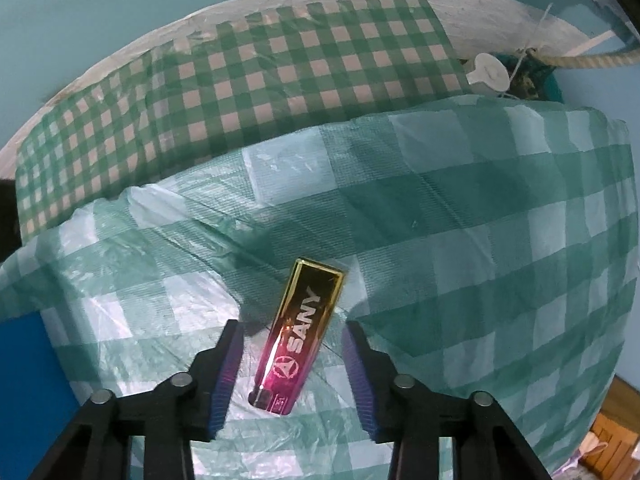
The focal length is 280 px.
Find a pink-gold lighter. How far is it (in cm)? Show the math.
Location: (313, 289)
Endpoints: (270, 328), (319, 346)
Size in pixels = √((319 − 270)² + (346 − 328)²) = 52 px
Real size ≈ 2.3 cm
Depth = focal length × real size / size in pixels = 280 × 2.3 / 52 = 12.4 cm
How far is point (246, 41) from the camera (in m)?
0.391
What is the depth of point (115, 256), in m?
0.128
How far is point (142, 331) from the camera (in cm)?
13.4
